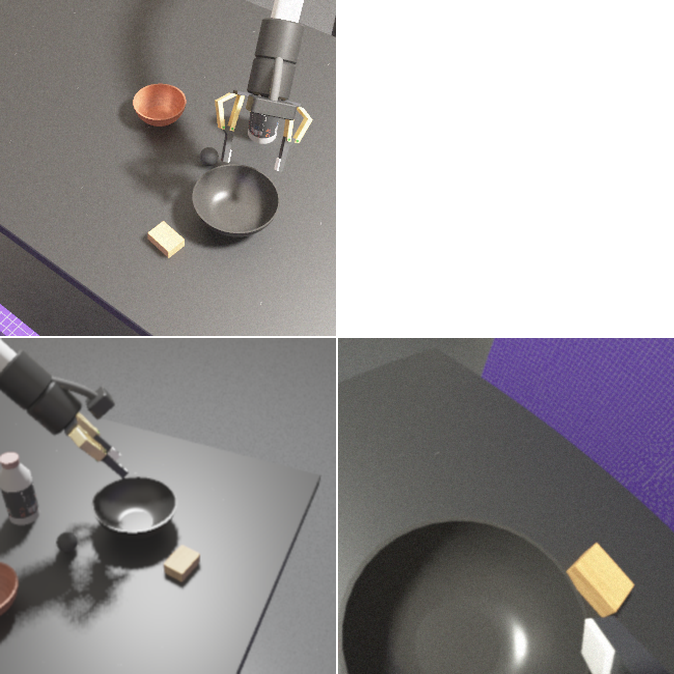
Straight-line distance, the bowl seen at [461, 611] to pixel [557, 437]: 9.4 inches.
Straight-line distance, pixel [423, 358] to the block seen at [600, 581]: 13.6 inches.
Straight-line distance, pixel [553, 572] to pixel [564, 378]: 15.9 inches.
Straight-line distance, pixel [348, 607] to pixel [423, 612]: 2.5 inches.
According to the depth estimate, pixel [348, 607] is 5.5 inches from the camera.
